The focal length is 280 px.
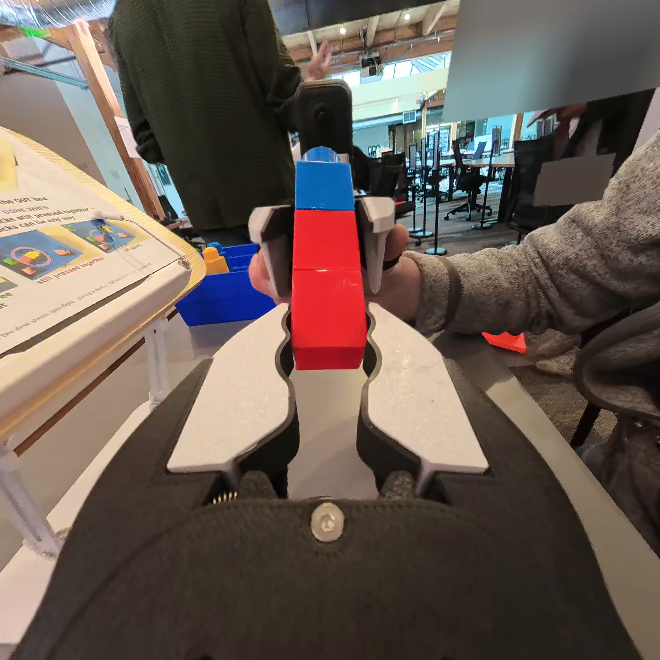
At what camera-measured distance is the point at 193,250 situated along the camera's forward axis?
1.051 ft

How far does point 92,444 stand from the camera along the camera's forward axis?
32.1cm

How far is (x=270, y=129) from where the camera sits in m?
0.845

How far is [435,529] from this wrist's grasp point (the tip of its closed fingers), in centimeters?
10.6

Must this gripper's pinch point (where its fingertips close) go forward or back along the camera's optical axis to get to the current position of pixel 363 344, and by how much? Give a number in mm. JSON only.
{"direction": "back", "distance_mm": 31}

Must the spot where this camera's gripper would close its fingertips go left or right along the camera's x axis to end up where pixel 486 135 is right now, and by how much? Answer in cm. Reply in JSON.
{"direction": "right", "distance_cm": 260.5}

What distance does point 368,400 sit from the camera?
7.8cm

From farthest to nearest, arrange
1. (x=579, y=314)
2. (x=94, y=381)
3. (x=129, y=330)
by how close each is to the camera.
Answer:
1. (x=94, y=381)
2. (x=579, y=314)
3. (x=129, y=330)

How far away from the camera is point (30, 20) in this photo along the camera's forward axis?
9.063 feet

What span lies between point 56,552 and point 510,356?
1783mm

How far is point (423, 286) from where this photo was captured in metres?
0.294

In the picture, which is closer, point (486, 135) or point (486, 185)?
point (486, 185)

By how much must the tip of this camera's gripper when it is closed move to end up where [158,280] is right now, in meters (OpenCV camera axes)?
(-0.136, -0.029, 0.078)

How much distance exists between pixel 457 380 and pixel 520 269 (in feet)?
1.037

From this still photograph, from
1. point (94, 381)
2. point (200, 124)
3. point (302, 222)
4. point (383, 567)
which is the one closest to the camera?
point (383, 567)

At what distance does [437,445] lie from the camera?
0.216 ft

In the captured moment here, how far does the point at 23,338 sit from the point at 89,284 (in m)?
0.063

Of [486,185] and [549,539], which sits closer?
[549,539]

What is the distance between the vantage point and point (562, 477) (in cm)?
22.0

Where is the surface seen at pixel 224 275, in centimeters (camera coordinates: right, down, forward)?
(-18.3, -9.4, 47.9)

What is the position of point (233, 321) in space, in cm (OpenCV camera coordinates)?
(-19.0, -1.6, 54.4)

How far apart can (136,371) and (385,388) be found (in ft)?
1.598

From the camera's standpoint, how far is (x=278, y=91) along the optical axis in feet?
2.533

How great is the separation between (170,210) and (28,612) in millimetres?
5555

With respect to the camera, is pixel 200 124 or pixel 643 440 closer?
pixel 643 440

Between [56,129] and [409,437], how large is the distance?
7516 millimetres

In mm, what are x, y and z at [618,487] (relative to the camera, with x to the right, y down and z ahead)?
(311, 170, 299)
